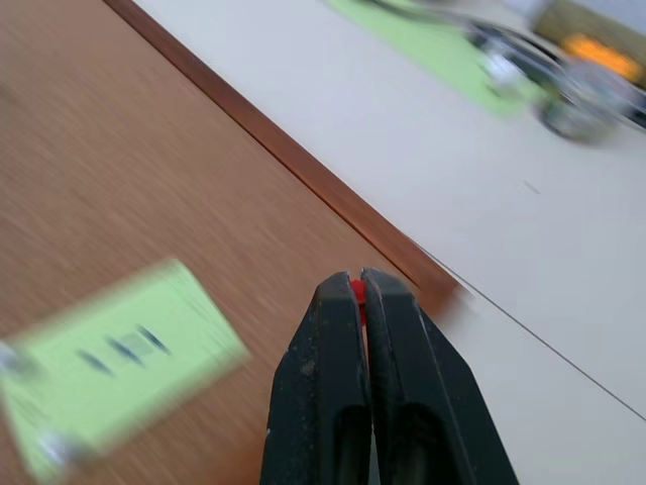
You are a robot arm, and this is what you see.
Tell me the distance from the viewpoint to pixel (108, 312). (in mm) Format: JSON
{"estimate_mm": 155}
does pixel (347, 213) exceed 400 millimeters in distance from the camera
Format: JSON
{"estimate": false}
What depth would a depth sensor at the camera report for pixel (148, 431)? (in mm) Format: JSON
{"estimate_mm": 134}
